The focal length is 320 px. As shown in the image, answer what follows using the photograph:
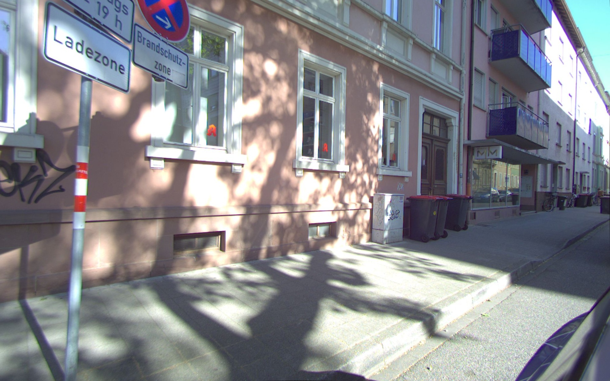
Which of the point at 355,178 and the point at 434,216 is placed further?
the point at 434,216

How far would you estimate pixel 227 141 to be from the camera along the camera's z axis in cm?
504

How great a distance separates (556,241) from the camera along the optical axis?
8468 mm

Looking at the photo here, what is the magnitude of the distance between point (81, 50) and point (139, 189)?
2535 millimetres

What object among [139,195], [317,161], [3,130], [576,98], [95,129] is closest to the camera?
[3,130]

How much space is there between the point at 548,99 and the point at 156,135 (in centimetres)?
2165

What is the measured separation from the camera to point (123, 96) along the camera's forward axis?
390 centimetres

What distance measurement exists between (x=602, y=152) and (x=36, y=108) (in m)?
48.2

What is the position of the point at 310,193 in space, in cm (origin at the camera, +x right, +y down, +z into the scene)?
(18, 12, 602)

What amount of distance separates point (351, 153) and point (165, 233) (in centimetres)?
408

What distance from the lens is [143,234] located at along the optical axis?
13.1 feet

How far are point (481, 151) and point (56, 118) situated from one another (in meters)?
11.6

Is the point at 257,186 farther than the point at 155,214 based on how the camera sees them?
Yes

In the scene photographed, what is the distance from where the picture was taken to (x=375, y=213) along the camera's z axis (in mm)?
7144

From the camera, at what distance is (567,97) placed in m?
22.0

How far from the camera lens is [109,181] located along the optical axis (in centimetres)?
383

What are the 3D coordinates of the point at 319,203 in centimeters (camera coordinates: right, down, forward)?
(35, 30, 607)

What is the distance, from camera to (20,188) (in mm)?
3314

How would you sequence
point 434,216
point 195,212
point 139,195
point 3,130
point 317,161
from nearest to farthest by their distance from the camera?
point 3,130
point 139,195
point 195,212
point 317,161
point 434,216

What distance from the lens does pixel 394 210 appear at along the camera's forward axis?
712 cm

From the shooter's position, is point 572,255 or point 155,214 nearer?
point 155,214

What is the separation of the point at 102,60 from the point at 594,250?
413 inches

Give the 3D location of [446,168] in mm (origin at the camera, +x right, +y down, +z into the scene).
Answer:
(4729, -571, 10245)
